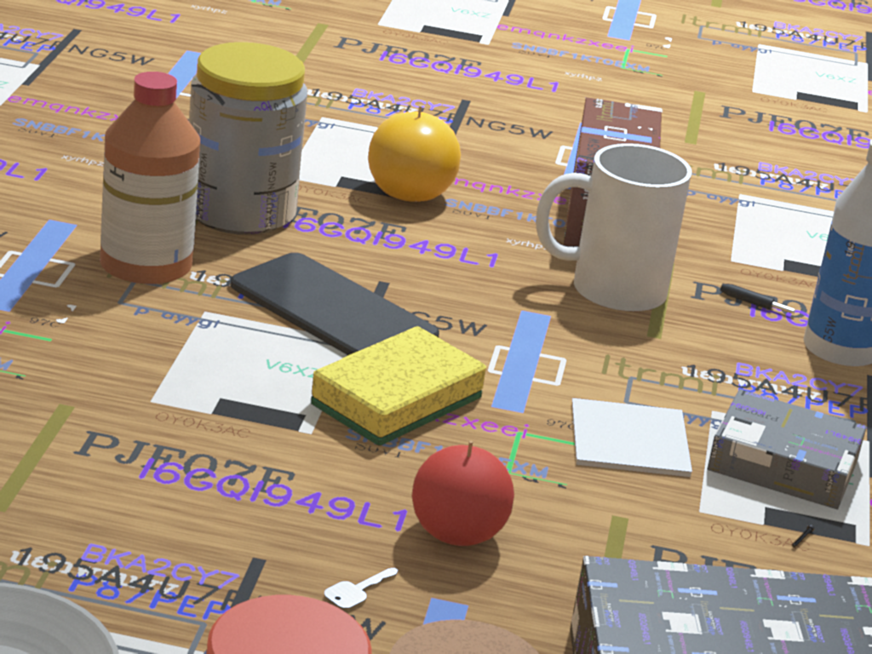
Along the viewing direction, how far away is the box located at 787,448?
~1.33 metres
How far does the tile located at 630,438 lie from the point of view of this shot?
~1.36 metres
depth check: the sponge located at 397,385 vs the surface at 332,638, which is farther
the sponge located at 397,385
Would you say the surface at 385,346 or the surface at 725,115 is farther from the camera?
the surface at 725,115
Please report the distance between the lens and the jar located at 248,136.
~1.51 metres
